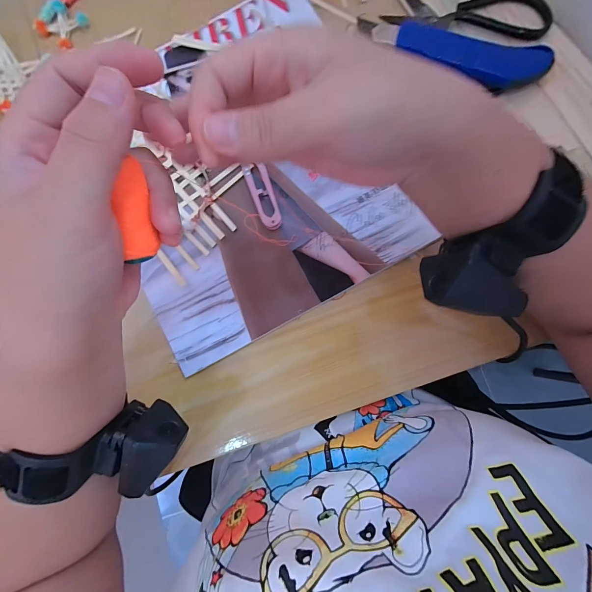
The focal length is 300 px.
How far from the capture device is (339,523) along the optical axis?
0.178m

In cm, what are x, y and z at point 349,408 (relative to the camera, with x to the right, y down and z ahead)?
(5.1, 10.6, 28.6)

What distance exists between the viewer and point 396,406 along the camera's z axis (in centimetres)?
28.3

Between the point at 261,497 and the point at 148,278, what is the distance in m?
0.211

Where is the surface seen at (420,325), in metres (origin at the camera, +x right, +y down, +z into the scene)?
(0.115, 0.027, 0.282)

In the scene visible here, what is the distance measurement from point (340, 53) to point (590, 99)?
0.306 meters

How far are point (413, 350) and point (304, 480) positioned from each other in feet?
0.480

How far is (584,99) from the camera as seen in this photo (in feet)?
0.919

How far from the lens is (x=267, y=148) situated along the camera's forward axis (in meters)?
0.136

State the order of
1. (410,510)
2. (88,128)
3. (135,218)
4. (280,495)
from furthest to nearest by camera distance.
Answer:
(280,495) > (410,510) > (135,218) > (88,128)

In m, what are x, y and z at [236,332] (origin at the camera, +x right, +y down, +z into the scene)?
(-0.055, 0.034, 0.283)

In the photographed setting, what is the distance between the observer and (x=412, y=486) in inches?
7.20

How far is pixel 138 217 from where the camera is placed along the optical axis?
0.481ft

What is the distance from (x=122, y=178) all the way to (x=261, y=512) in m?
0.213

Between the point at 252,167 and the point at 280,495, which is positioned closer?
the point at 280,495

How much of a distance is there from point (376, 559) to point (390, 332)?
6.58 inches

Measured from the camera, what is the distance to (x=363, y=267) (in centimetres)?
28.4

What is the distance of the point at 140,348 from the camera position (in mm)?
290

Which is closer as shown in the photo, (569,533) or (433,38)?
(569,533)

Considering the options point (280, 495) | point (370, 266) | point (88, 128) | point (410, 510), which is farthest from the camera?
point (370, 266)

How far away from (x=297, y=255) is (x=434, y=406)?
0.579 feet

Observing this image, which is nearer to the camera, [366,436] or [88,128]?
[88,128]

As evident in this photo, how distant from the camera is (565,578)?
13.5 cm
